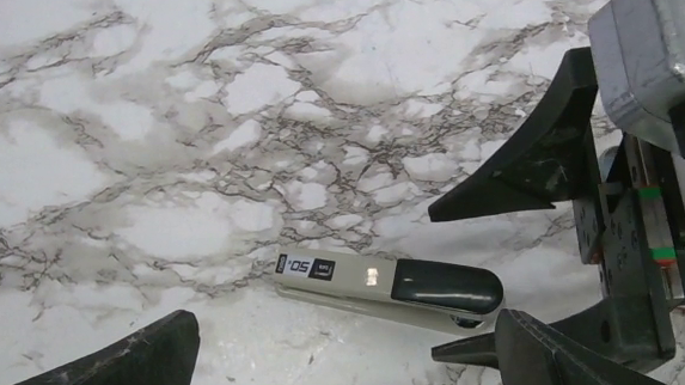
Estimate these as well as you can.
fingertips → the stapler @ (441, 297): 156 mm
